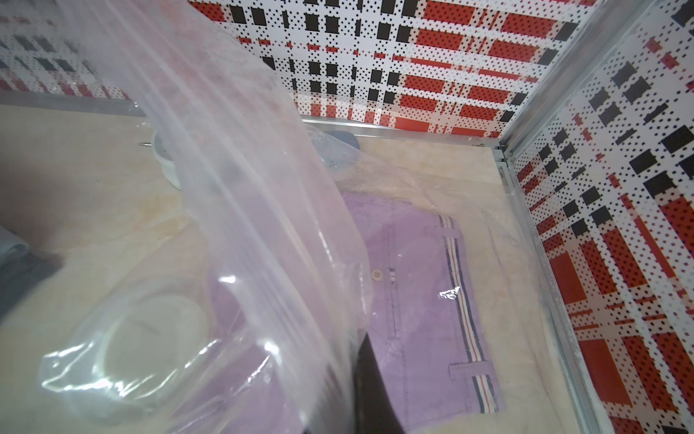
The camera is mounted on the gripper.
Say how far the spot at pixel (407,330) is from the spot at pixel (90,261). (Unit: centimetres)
About 41.4cm.
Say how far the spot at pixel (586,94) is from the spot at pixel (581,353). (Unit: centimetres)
About 35.0cm.
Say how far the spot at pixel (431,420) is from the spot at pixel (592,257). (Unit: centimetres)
About 30.6cm.
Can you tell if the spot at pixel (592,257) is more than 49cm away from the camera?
No.
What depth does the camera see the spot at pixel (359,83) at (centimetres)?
About 44.5cm.
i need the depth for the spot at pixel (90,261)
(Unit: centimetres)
About 31.6cm.
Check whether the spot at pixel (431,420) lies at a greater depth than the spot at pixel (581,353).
No.
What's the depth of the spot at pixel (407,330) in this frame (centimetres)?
About 28.9cm.
